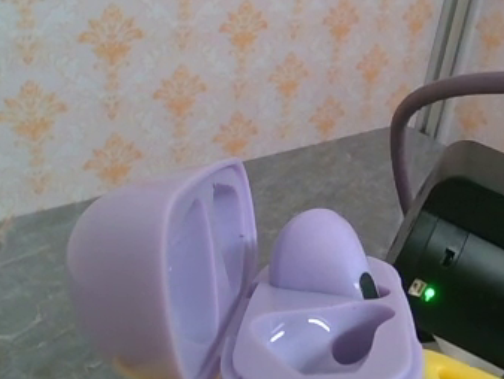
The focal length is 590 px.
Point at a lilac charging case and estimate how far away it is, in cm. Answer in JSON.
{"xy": [175, 305], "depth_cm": 5.6}
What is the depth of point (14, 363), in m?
0.385
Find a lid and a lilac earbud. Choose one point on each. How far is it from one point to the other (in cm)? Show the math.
Lid: at (163, 252), depth ≈ 5.3 cm
Lilac earbud: at (318, 257), depth ≈ 7.4 cm
Gap in the image plane ≈ 1.4 cm
Depth gap = 7.4 - 5.3 = 2.1 cm
Total distance = sqrt(gap in the image plane^2 + depth gap^2) = sqrt(1.4^2 + 2.1^2) = 2.5 cm
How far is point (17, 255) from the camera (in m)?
0.481
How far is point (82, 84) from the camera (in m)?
0.522
